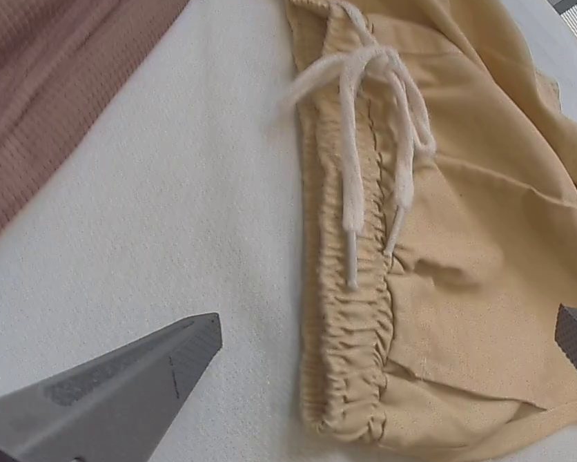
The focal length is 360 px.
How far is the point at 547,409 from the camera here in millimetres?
178

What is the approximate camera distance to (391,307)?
0.424 ft

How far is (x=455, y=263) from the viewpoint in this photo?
0.518ft

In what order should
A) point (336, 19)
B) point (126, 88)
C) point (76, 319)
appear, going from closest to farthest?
point (76, 319) < point (126, 88) < point (336, 19)

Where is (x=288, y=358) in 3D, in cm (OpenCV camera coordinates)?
(-0.1, 4.1, 11.8)

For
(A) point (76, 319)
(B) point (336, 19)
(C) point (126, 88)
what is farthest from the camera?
(B) point (336, 19)

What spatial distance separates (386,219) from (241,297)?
6.6cm

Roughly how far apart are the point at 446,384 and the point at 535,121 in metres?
0.190

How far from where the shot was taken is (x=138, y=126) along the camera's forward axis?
116 millimetres

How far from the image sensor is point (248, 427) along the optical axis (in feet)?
0.351

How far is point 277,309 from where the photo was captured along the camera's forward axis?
0.397 ft

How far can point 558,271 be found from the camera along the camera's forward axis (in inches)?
7.93

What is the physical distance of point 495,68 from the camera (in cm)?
18.9

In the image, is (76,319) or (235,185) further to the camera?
(235,185)

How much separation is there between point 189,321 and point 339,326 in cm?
4.5

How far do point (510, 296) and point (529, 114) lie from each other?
0.128 metres

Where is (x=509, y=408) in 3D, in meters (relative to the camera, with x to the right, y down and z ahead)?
(0.100, 0.093, 0.148)

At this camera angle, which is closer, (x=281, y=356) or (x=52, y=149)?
(x=52, y=149)

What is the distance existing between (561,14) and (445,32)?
1.354 metres

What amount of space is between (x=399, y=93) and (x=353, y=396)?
0.120m

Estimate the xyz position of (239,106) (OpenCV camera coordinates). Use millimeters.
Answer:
(-21, -47, 135)

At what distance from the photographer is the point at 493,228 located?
191 mm

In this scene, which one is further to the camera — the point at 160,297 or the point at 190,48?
the point at 190,48
